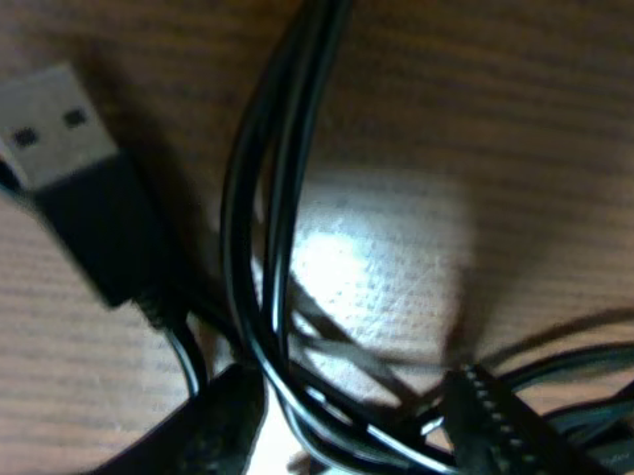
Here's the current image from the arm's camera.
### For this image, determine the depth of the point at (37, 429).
4.3 in

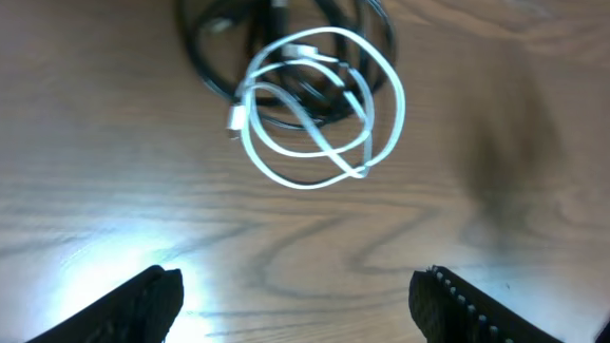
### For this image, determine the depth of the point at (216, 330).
10.4 in

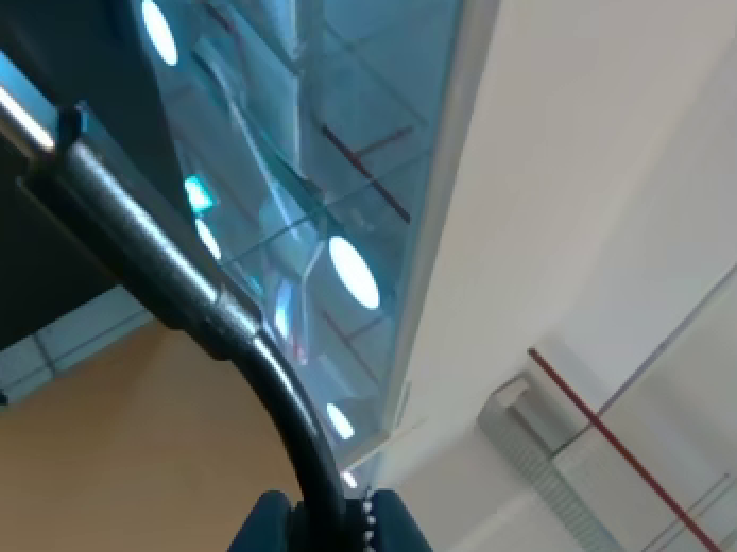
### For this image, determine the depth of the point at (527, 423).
131.4 in

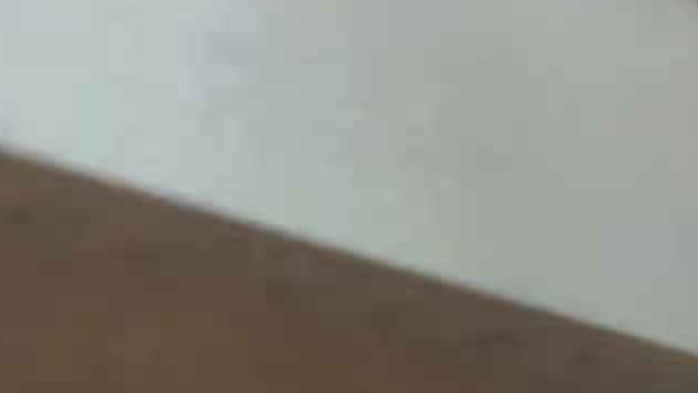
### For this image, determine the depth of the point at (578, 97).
26.3 in

